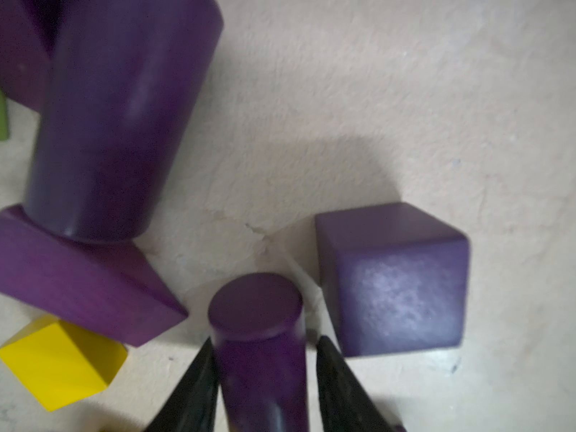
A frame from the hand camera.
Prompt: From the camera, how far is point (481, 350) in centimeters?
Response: about 10.6 centimetres

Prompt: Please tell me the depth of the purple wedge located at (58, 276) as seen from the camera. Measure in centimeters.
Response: about 6.5 centimetres

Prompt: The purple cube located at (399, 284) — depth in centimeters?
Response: about 5.9 centimetres

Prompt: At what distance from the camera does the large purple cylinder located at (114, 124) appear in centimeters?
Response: about 4.8 centimetres

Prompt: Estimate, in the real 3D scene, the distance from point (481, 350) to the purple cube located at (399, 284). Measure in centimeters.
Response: about 7.8 centimetres

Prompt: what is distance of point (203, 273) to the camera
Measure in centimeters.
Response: about 9.0 centimetres

